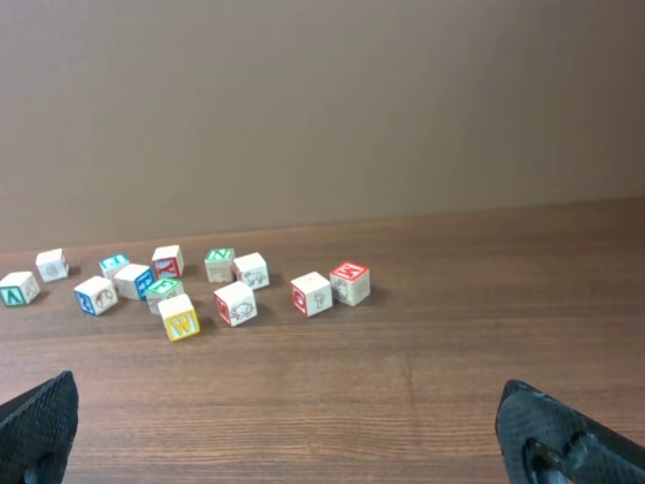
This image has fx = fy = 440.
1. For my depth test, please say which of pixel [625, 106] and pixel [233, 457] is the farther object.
pixel [625, 106]
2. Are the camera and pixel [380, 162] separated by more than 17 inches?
yes
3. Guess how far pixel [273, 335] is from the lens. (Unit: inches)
16.2 inches
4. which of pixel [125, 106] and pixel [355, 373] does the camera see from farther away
pixel [125, 106]
